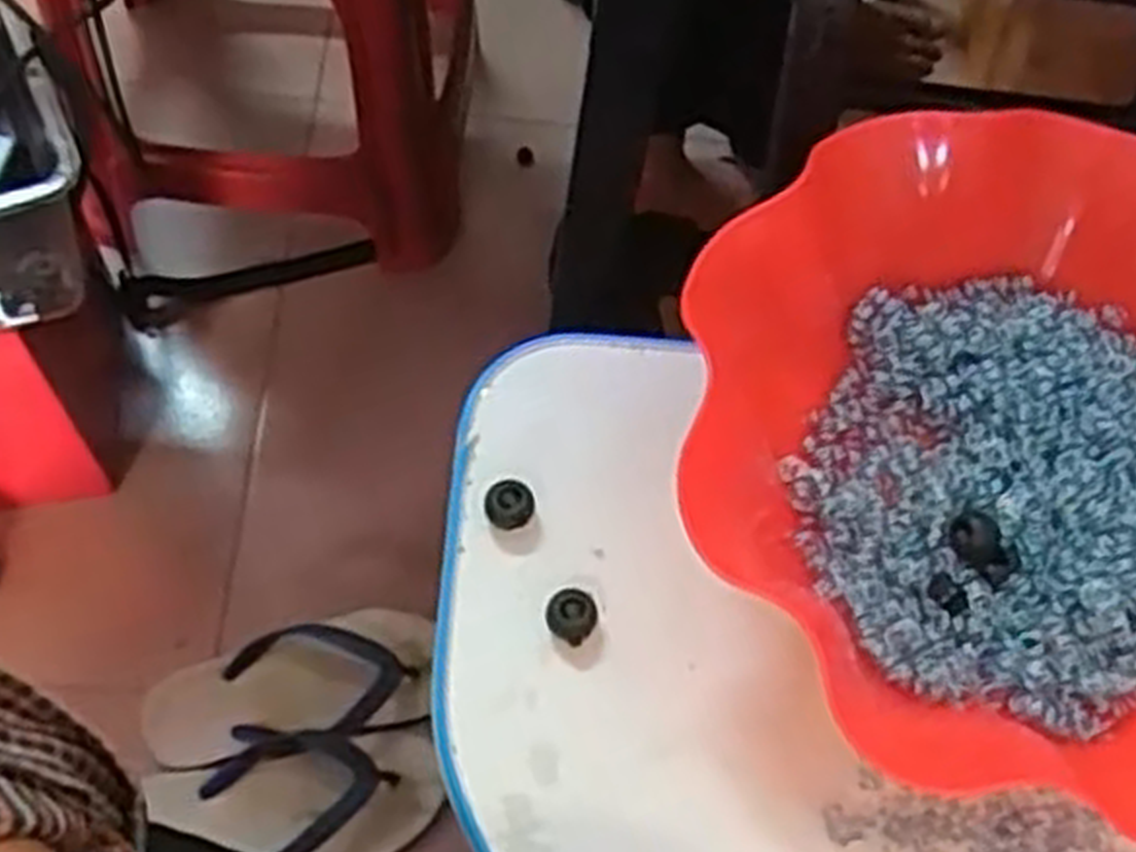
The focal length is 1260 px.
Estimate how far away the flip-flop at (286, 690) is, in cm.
98.6
